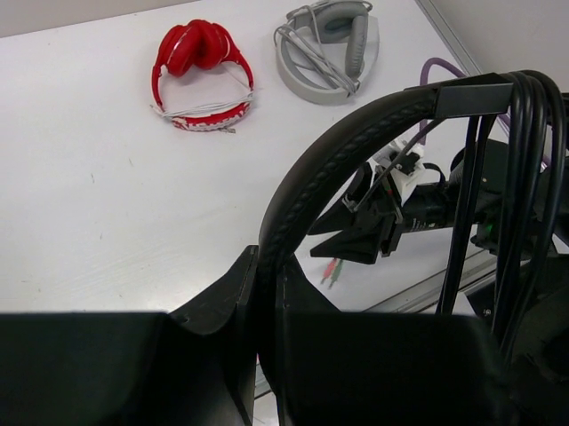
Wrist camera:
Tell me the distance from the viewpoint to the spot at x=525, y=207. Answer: 10.6 cm
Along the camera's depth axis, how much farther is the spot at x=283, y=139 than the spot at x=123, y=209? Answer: 8.8 cm
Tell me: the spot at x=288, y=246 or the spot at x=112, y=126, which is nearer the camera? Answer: The spot at x=288, y=246
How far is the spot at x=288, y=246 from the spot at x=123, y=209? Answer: 51.6 cm
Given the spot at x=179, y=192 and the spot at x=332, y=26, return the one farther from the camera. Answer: The spot at x=332, y=26
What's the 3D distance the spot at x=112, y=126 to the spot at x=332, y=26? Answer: 46.2 cm
